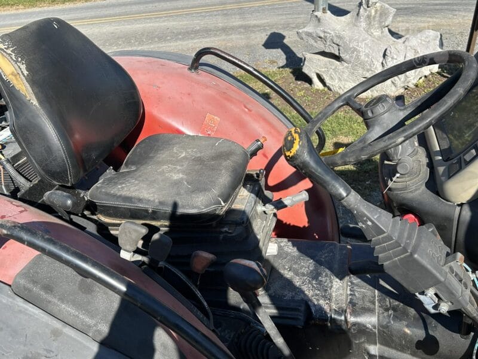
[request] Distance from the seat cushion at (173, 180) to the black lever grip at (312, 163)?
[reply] My estimate is 0.43 metres.
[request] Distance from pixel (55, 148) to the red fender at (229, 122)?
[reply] My estimate is 0.50 metres.
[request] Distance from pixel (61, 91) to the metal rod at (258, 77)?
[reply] My estimate is 0.55 metres.
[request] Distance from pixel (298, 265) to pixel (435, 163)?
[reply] My estimate is 0.40 metres.
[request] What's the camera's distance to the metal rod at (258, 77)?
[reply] Maybe 1.94 metres.
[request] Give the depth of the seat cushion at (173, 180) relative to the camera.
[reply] Maybe 1.69 metres.
